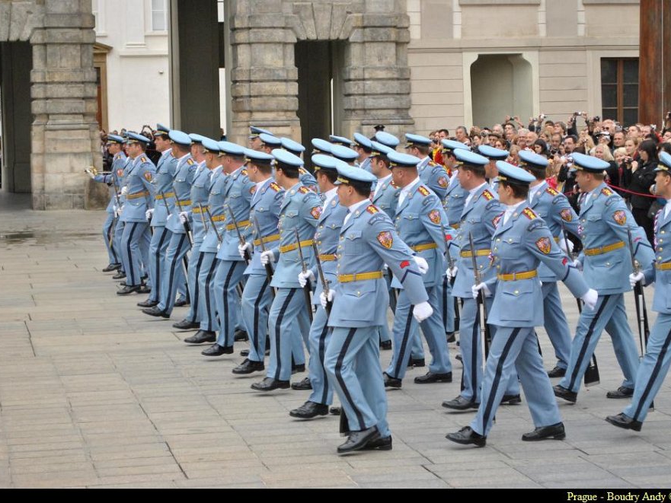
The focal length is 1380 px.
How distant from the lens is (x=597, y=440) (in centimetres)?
846

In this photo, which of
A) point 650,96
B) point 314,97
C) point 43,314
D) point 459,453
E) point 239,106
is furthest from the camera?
point 314,97

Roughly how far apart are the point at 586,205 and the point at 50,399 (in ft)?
13.5

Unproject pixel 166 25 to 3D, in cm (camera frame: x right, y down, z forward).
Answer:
(-568, -761, 4645)

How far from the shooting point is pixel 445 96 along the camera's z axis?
28984 mm

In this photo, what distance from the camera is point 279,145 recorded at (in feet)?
41.0

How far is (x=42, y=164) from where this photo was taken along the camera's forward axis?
92.5 feet

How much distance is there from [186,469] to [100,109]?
3890 centimetres

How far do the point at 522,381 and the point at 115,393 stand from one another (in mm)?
3324

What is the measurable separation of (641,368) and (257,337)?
3.39 meters

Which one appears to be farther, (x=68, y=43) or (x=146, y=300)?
(x=68, y=43)

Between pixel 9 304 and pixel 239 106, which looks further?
pixel 239 106

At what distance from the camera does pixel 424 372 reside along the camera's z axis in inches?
437

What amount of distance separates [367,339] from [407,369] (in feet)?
9.49

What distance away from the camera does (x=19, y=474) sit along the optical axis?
25.5 feet

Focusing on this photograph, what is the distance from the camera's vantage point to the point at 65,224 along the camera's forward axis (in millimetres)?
25381

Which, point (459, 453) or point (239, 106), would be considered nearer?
point (459, 453)

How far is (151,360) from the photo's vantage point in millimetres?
11699

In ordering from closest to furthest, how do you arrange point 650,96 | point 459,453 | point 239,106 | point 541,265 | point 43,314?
1. point 459,453
2. point 541,265
3. point 43,314
4. point 650,96
5. point 239,106

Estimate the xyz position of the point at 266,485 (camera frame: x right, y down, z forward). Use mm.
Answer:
(-370, 1261, 7444)

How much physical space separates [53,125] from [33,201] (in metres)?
1.61

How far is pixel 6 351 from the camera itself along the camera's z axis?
40.2ft

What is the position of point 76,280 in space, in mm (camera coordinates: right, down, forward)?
(-3286, 367, 17541)
